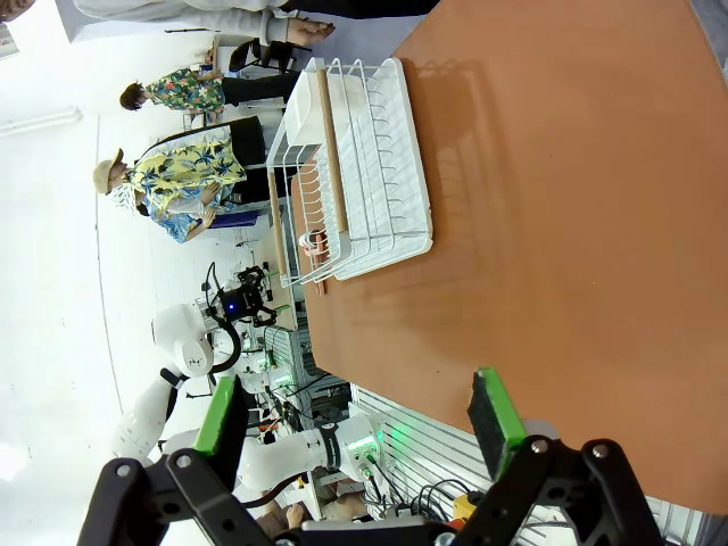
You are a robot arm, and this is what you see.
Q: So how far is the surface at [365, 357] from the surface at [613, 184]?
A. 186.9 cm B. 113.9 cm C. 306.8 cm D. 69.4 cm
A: D.
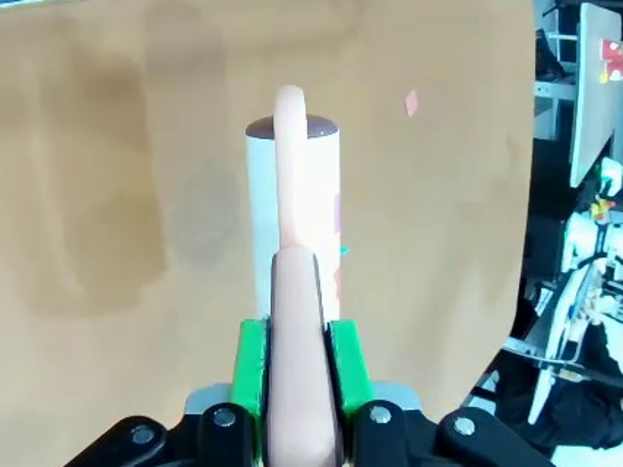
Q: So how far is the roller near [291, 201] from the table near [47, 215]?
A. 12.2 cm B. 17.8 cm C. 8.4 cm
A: A.
